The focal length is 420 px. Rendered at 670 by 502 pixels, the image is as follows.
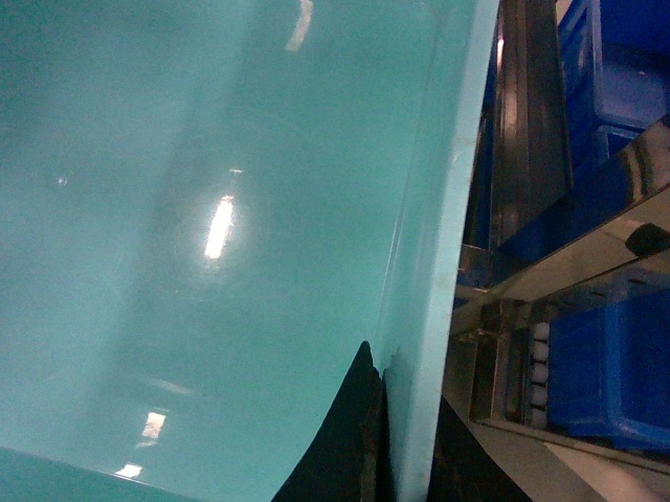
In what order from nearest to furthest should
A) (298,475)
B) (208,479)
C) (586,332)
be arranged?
1. (298,475)
2. (208,479)
3. (586,332)

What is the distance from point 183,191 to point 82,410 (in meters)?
0.092

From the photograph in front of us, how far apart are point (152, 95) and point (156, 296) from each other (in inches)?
3.43

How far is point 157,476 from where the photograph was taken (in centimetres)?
15.1

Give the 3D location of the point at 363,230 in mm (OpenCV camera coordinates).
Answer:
(9, -11, 168)

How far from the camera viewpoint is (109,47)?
185 mm

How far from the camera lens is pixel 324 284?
0.165 m

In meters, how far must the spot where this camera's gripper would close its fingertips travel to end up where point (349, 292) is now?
0.064

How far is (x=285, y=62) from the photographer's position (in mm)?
181

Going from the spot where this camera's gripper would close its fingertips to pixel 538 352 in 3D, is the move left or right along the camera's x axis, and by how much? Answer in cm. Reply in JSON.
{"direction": "right", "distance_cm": 31.8}

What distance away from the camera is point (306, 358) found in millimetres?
158

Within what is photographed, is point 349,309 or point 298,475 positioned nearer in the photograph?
point 298,475

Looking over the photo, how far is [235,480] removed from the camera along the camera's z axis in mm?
149

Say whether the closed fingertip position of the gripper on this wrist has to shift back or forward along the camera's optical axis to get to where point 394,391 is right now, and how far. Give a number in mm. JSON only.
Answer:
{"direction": "back", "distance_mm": 21}

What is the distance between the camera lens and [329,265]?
0.546 feet

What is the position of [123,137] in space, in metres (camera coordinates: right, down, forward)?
(-0.093, -0.051, 0.179)

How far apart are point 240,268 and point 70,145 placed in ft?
0.304

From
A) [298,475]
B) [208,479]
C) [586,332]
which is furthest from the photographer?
[586,332]

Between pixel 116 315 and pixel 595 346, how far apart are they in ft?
1.961

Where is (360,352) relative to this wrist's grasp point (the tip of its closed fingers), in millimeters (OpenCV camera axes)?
(-5, -3, -14)

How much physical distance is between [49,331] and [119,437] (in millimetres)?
50

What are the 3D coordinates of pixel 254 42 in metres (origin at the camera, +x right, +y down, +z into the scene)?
(-0.037, -0.094, 0.183)

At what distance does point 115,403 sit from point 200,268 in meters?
0.059

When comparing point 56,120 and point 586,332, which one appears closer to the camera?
point 56,120

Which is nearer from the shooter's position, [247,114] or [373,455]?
[373,455]

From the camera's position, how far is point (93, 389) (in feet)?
0.518

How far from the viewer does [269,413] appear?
15.5cm
